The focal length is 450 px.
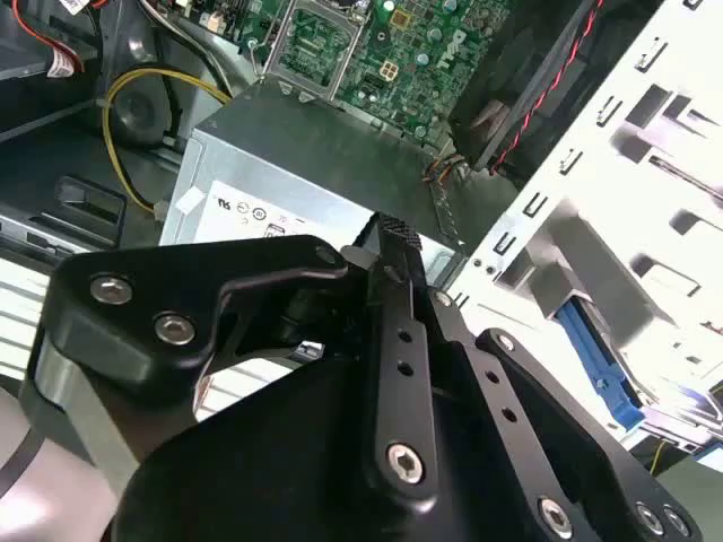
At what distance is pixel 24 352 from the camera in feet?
1.068

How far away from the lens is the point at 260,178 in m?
0.207

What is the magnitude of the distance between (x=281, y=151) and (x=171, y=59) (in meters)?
0.167

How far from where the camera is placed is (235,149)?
200 mm

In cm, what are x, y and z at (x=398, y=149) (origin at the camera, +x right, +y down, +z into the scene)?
(2.8, -8.5, 31.8)

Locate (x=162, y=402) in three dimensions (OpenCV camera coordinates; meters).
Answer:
(-0.031, 0.021, 0.070)

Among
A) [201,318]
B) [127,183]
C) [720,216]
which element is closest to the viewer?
[201,318]

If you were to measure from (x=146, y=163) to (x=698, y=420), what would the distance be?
43.2cm

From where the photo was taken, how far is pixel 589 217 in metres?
0.373

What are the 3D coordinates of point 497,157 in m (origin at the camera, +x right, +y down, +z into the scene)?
(0.061, -0.049, 0.196)

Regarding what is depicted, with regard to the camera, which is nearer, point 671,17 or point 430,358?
point 430,358

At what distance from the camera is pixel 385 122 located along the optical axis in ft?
1.077

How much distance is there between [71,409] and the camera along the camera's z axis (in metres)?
0.072

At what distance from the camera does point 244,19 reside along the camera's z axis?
295 mm

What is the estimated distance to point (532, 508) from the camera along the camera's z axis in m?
0.064

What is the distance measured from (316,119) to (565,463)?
0.809 feet

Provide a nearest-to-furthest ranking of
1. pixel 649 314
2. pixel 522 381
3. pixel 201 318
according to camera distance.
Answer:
pixel 201 318 → pixel 522 381 → pixel 649 314

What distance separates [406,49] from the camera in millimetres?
300

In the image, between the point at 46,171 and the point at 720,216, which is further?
the point at 720,216

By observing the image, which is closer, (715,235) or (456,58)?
(456,58)

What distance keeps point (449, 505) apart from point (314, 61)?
30.2 cm

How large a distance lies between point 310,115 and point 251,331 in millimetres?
215

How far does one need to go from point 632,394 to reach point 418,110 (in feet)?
0.787
